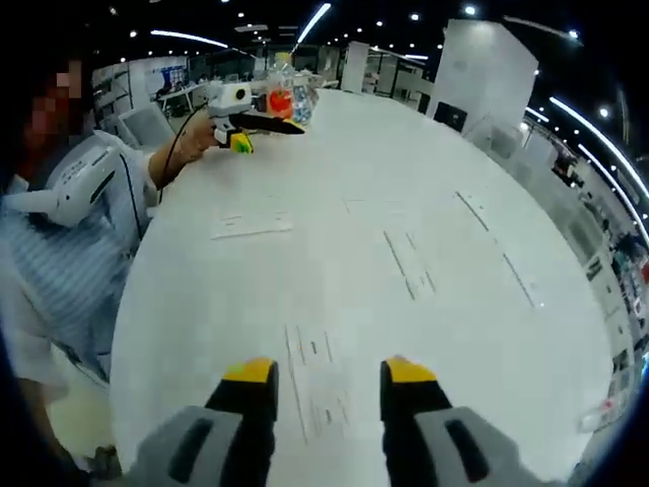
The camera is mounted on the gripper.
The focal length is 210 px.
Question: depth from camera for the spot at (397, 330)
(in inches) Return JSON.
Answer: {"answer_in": 7.6}

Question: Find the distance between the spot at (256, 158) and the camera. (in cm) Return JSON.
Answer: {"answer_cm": 38.2}

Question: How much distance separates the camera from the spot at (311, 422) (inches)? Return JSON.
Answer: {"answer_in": 5.3}

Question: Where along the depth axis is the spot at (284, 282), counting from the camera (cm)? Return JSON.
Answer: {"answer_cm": 21.4}

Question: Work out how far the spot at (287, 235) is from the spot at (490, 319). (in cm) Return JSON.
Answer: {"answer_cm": 27.9}

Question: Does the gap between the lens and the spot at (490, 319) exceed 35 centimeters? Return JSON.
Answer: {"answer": false}

